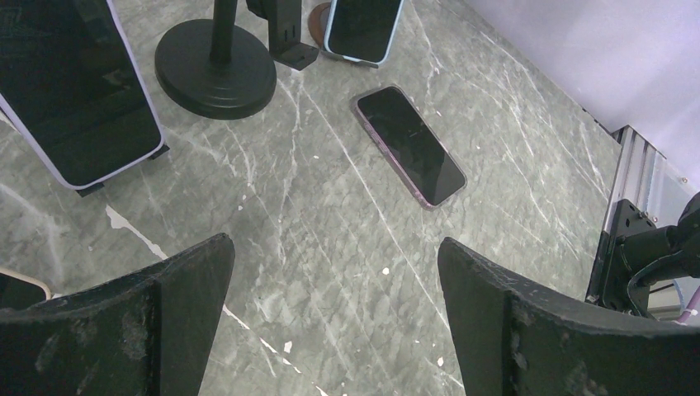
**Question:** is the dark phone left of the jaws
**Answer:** nope

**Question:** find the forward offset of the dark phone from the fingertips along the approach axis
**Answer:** 22.0 cm

